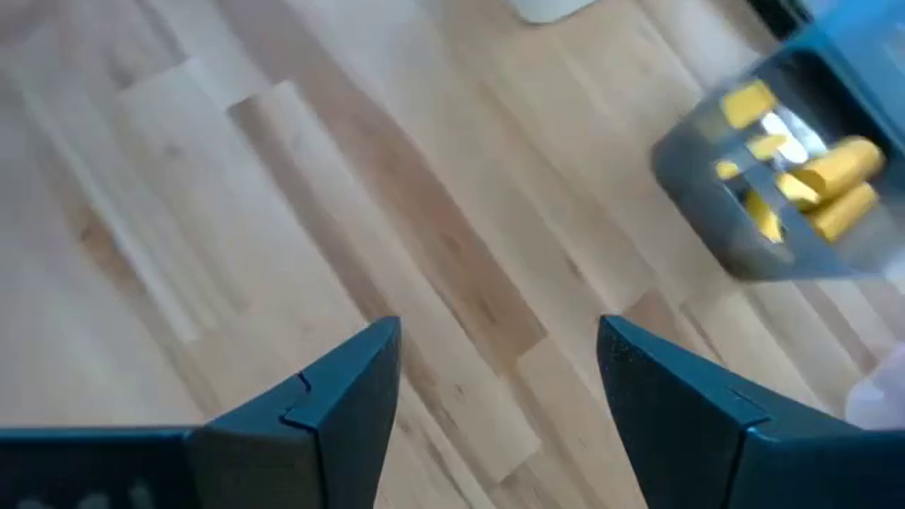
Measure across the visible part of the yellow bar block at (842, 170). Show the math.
Real size: about 3.0 cm
Opposite edges: (830, 151), (853, 187)
Size in pixels = sqrt((853 - 830)^2 + (187 - 151)^2) = 43 px
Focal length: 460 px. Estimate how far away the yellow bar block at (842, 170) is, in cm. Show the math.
Depth = focal length * real size / size in pixels = 460 * 3.0 / 43 = 32.1 cm
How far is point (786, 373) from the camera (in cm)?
31.9
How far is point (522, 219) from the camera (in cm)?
30.5
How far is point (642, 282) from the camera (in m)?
0.312
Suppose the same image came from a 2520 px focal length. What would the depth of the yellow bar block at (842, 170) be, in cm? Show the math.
Depth = focal length * real size / size in pixels = 2520 * 3.0 / 43 = 175.8 cm
